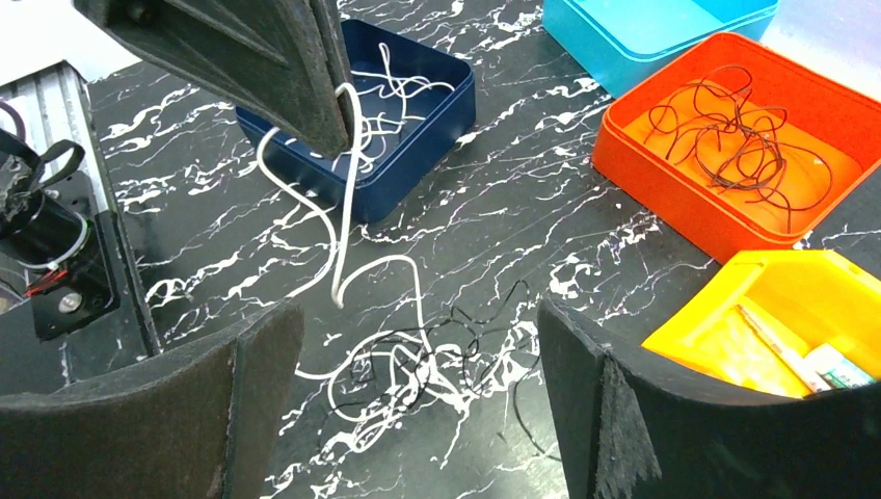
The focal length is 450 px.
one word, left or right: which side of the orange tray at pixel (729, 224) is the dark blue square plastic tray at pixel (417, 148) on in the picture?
left
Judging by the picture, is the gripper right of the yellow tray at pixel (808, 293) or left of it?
left
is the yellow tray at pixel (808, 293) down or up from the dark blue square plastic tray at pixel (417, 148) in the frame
down
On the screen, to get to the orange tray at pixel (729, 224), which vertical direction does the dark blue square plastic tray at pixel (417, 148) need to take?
down
